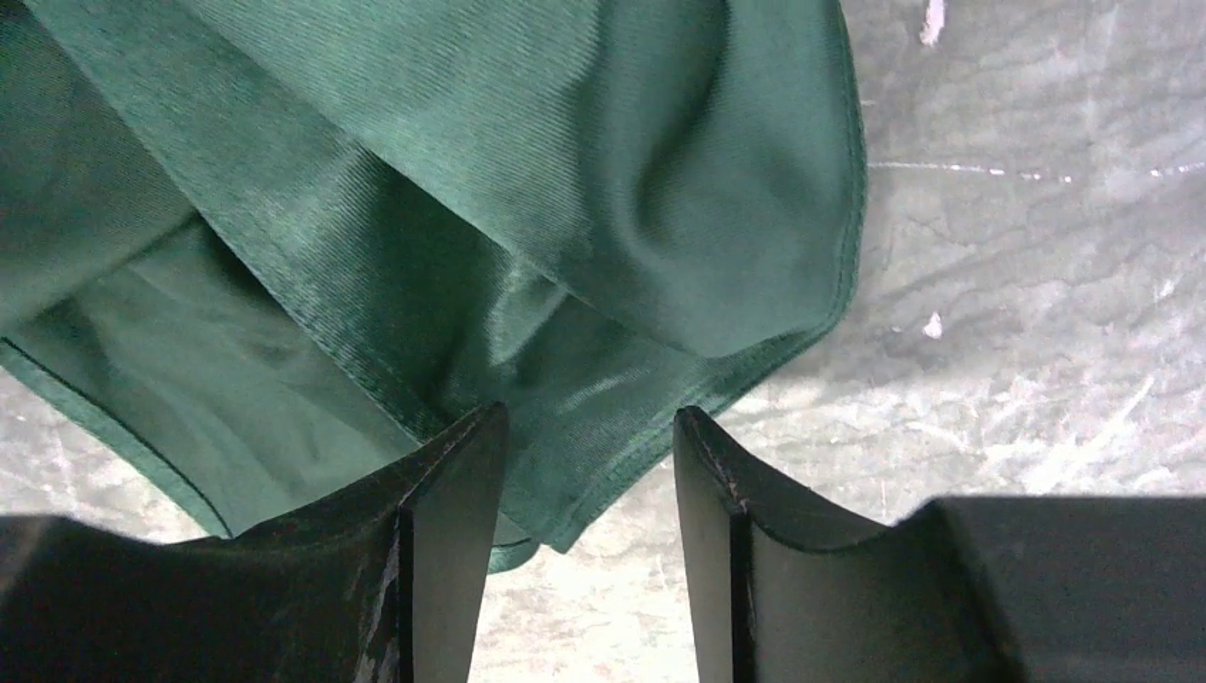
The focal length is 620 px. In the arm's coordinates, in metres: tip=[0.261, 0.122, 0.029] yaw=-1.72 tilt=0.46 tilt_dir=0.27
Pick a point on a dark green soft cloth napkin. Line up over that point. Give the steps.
Dark green soft cloth napkin: at (379, 214)
Spot straight below the gripper: (597, 399)
Gap right in the picture: about -0.038 m
Gap up in the picture: about 0.052 m
Picture right, in the arm's axes = (cos(yaw), sin(yaw)) = (cos(-1.72), sin(-1.72)) = (-0.149, -0.989)
Picture up, in the arm's axes = (-sin(yaw), cos(yaw)) = (0.989, -0.149)
Move = gap right * picture right + gap up * picture up = -0.038 * (-0.149, -0.989) + 0.052 * (0.989, -0.149) = (0.057, 0.030) m
Target = tip + move = (0.261, 0.122) + (0.057, 0.030) = (0.318, 0.152) m
Length of the move = sqrt(0.057^2 + 0.030^2) = 0.064 m
Already lined up (within 0.02 m)? 0.064 >= 0.02, so no
